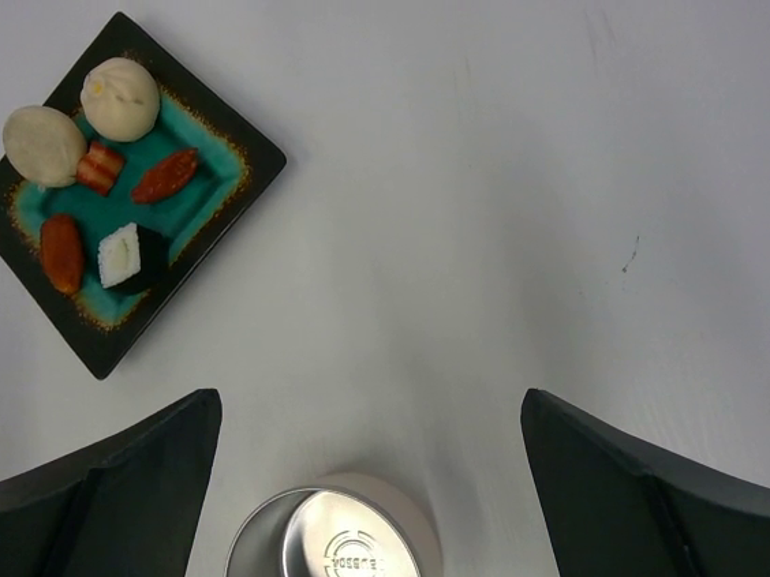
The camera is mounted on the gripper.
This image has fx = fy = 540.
1. With 12 o'clock as straight ahead, which is closer to the direction of the white block at (119,253) for a viewer at the camera looking where it looks: 3 o'clock or 9 o'clock?
9 o'clock.
2. If the gripper moved left, as seen from its wrist camera, would that carry it toward the white block at (119,253)?
Yes.
